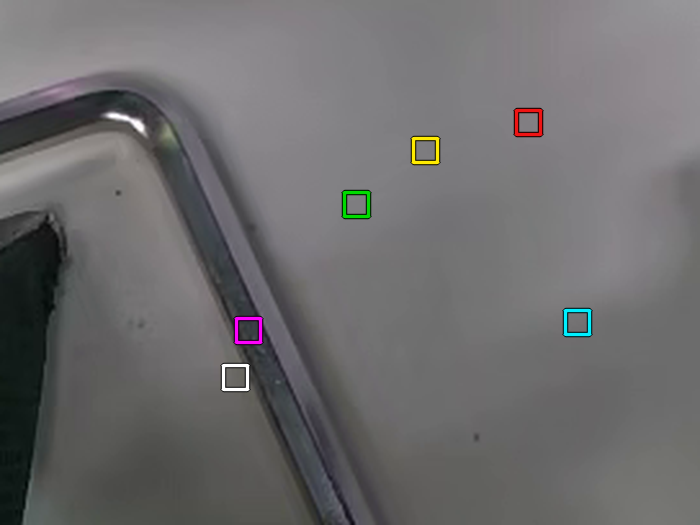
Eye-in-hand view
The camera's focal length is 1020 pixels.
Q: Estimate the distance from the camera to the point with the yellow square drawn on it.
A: 11.6 centimetres
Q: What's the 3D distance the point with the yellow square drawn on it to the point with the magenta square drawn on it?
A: 2.9 centimetres
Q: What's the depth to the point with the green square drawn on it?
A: 11.3 centimetres
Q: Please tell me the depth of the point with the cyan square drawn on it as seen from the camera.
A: 11.5 centimetres
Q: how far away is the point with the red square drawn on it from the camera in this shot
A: 12.0 centimetres
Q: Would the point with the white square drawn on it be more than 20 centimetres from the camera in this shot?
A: nope
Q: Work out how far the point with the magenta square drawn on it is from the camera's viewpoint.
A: 10.7 centimetres
